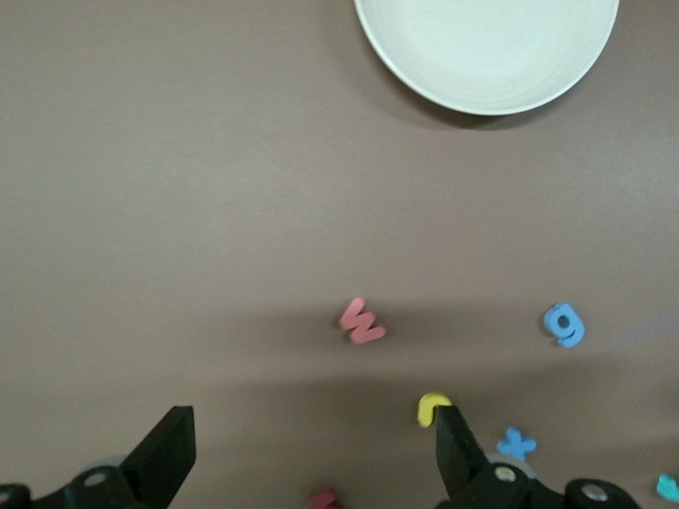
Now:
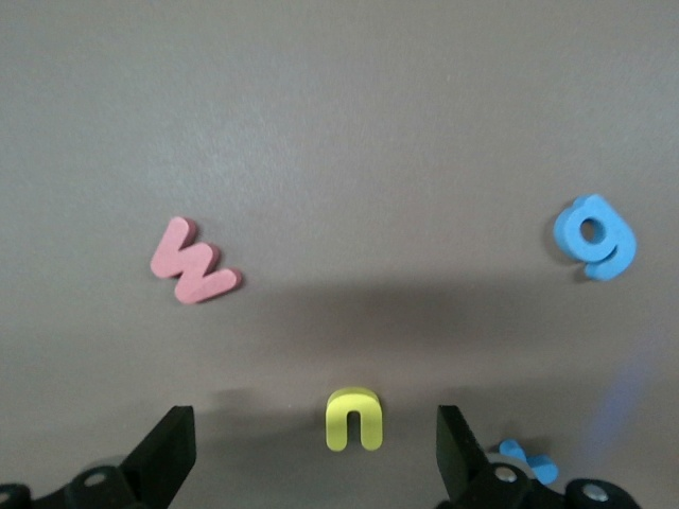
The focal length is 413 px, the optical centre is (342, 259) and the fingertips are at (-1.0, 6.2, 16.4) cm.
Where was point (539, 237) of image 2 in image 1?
[536, 322]
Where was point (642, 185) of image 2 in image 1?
[589, 299]
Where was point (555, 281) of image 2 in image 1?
[542, 345]
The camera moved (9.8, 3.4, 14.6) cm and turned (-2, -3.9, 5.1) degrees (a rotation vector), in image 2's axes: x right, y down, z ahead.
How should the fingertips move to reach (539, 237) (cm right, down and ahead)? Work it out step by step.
Match in image 1: (536, 322)
Lens distortion: small
With the camera's turn undone = (536, 322) rotated by (2, 3.9, -5.1) degrees = (575, 290)
Parallax in y = 290 − 237 = 53 px
Pixels from centre = 290 − 259 = 31 px
Depth = (focal length × move down − pixels from centre × move ahead) ÷ parallax = (413 × 3.4 − 31 × 14.6) ÷ 53 = (1404.2 − 452.6) ÷ 53 = 951.6 ÷ 53 = 18.0 cm
Right of the camera = (x − centre x) × depth ÷ focal length = (539 − 342) × 18.0 ÷ 413 = 8.6 cm
Down from the camera = (y − centre y) × depth ÷ focal length = (237 − 259) × 18.0 ÷ 413 = -1.0 cm
Offset = (right, down, depth) − fingertips = (8.6, -1.0, 18.0) − (-1.0, 6.2, 16.4) = (9.6, -7.2, 1.6) cm
Between the fingers? no
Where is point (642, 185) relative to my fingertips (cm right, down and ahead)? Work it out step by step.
Match in image 1: (589, 299)
Lens distortion: small
With the camera's turn undone = (589, 299) rotated by (2, 3.9, -5.1) degrees = (630, 262)
Parallax in y = 262 − 185 = 77 px
Pixels from centre = 262 − 259 = 3 px
Depth = (focal length × move down − pixels from centre × move ahead) ÷ parallax = (413 × 3.4 − 3 × 14.6) ÷ 77 = (1404.2 − 43.8) ÷ 77 = 1360.4 ÷ 77 = 17.7 cm
Right of the camera = (x − centre x) × depth ÷ focal length = (642 − 342) × 17.7 ÷ 413 = 12.9 cm
Down from the camera = (y − centre y) × depth ÷ focal length = (185 − 259) × 17.7 ÷ 413 = -3.2 cm
Offset = (right, down, depth) − fingertips = (12.9, -3.2, 17.7) − (-1.0, 6.2, 16.4) = (13.9, -9.4, 1.3) cm
Between the fingers? no
